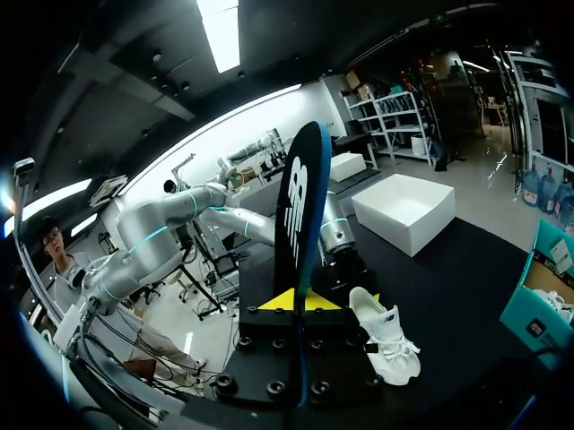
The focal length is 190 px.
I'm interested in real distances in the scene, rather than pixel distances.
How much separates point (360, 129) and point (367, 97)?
0.87 meters

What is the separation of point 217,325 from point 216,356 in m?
0.41

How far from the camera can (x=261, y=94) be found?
12.745ft

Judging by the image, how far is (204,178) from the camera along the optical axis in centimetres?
420.2

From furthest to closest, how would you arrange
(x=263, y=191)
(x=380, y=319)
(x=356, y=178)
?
(x=263, y=191) > (x=356, y=178) > (x=380, y=319)

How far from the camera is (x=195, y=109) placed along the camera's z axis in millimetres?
3584

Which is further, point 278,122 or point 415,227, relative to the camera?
point 278,122

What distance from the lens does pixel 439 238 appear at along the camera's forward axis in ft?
1.88

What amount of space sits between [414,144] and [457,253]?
330.2 centimetres

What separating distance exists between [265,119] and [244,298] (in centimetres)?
448.3

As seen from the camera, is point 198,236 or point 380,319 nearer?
point 380,319

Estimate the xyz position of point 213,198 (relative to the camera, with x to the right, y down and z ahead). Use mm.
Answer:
(-326, -82, 645)

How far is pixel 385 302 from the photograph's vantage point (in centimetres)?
48.6

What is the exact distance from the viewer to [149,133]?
11.067 ft

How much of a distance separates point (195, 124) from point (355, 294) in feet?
16.53

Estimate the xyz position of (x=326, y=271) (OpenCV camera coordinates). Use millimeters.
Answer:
(99, 202, 717)

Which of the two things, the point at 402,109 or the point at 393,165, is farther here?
the point at 393,165

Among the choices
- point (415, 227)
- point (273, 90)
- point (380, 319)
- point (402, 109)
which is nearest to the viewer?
point (380, 319)

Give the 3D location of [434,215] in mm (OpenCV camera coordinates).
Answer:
(466, -18, 537)

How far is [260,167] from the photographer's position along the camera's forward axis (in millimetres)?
4147

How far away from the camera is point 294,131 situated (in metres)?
4.37

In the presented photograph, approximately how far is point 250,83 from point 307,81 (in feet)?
4.82

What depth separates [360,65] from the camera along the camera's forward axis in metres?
3.37
